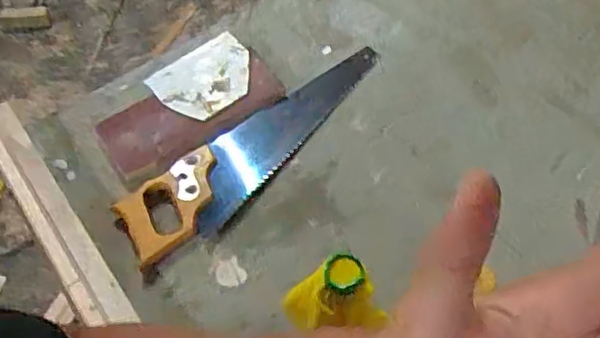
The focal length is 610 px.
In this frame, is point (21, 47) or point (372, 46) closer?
point (372, 46)

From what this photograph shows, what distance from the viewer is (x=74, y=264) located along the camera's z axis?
0.664 metres

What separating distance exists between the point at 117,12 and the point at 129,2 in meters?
0.057

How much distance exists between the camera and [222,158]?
748 mm

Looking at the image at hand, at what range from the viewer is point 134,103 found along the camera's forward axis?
2.656 ft

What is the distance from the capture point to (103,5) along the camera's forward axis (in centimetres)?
216.9

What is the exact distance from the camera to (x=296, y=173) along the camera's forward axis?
2.443 feet

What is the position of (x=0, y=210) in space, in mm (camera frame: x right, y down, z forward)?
(-869, 120, 1775)

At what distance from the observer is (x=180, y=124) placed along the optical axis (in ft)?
2.557

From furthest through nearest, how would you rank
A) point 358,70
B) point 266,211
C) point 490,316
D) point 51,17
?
point 51,17, point 358,70, point 266,211, point 490,316

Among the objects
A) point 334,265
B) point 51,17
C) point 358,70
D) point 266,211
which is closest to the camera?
point 334,265

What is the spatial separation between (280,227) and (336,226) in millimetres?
66

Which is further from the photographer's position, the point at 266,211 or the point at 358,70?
the point at 358,70

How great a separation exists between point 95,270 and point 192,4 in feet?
5.525

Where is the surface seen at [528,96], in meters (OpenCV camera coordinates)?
(0.295, -0.094, 0.791)

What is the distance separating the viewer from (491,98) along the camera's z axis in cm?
79.8

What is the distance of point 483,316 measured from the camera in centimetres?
23.3

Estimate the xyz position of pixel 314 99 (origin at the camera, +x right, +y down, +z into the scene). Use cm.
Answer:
(1.9, -9.1, 79.8)

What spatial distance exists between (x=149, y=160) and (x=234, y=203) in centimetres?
12.4

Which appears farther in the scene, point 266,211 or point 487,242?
point 266,211

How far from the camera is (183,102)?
793 millimetres

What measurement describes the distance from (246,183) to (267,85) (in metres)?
0.144

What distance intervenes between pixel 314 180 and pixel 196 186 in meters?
0.141
